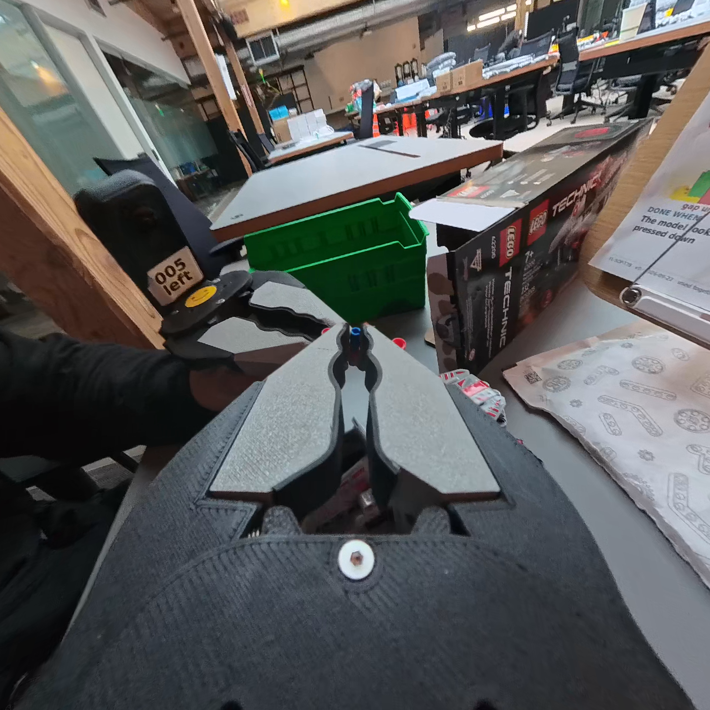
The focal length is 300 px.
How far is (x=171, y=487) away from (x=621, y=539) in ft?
0.795

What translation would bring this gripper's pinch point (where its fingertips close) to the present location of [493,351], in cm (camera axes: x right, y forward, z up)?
(14.0, 14.7, -1.0)

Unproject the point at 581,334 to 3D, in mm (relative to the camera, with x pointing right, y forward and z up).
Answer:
(231, 303, 20)

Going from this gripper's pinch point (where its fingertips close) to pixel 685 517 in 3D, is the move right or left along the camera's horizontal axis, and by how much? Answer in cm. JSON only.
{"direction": "right", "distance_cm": 18.6}

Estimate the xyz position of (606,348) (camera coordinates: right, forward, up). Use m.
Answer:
(0.223, 0.264, 0.006)

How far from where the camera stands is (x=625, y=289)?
8.77 inches

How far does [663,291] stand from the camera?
211 mm

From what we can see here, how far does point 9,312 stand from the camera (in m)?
3.131

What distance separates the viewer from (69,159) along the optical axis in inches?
119.30

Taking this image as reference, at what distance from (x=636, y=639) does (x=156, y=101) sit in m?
7.274

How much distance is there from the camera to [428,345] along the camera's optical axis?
0.349m

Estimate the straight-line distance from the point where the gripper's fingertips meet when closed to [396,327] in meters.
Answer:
0.245

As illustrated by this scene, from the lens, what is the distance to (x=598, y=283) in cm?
25.8

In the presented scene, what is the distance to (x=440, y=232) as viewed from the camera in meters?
0.316

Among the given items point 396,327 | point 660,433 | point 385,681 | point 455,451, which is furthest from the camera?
point 396,327

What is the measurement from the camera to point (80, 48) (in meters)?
3.520

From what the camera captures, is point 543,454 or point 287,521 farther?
point 543,454

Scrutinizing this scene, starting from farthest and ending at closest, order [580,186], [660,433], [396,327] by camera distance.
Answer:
[396,327], [580,186], [660,433]

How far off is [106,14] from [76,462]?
6704 millimetres

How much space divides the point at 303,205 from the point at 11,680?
2.611ft

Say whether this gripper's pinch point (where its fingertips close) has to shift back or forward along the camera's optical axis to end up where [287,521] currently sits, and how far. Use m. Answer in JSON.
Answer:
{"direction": "back", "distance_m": 0.095}

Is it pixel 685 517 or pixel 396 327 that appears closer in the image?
pixel 685 517

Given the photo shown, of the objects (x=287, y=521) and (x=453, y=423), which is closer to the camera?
(x=287, y=521)

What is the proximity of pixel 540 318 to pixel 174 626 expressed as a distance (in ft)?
1.258

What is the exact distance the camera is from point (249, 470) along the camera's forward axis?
0.069 m

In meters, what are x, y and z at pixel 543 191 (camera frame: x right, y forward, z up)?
(0.156, 0.246, 0.135)

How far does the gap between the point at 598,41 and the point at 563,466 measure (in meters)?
5.998
